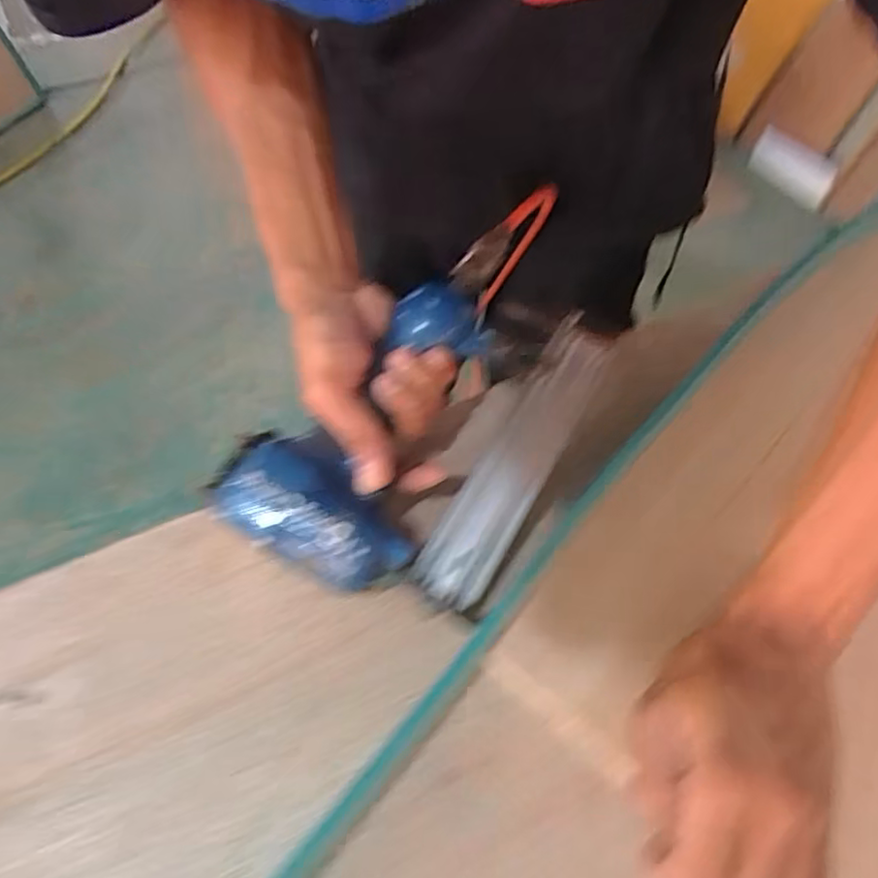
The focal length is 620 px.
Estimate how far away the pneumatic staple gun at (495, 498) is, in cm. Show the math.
Edges: (467, 295), (310, 576)
Real span ≈ 19.6 cm
Apparent span = sqrt((467 - 310)^2 + (576 - 295)^2) = 322 px
Distance = focal length * real span / apparent span = 620 * 19.6 / 322 = 37.7 cm
